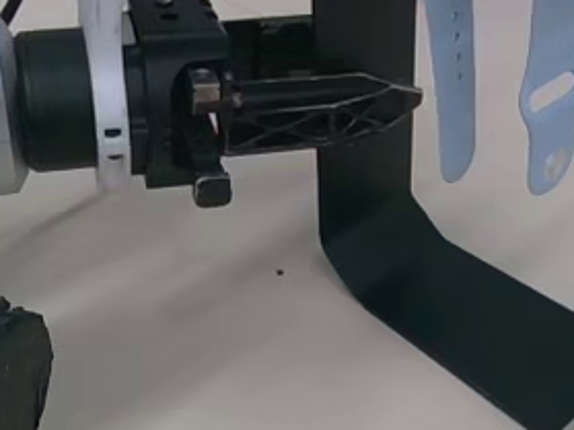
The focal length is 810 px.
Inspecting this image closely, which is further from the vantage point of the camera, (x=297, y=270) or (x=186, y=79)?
(x=297, y=270)

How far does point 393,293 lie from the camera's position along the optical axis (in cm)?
32.1

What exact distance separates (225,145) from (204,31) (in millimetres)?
36

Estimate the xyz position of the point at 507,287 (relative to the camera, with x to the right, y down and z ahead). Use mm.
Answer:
(85, 28, 318)

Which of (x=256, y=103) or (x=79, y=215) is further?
(x=79, y=215)

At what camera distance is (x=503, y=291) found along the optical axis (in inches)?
12.44

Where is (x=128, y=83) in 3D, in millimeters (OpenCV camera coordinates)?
(-50, -41, 252)

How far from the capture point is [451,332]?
30.3 cm

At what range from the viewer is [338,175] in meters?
0.32

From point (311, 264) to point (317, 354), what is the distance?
50 mm

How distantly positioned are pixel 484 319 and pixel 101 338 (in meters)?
0.15

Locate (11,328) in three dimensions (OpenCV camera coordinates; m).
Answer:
(-0.031, 0.013, 0.088)

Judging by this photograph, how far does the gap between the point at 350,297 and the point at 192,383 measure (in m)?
0.07

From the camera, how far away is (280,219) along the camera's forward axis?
365 millimetres

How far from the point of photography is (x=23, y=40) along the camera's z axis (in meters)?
0.25

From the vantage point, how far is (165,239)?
0.36 meters

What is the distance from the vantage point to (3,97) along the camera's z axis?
241 millimetres

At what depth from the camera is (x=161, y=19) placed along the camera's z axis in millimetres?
258

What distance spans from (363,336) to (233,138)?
0.316ft

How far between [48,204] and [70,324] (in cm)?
8.6
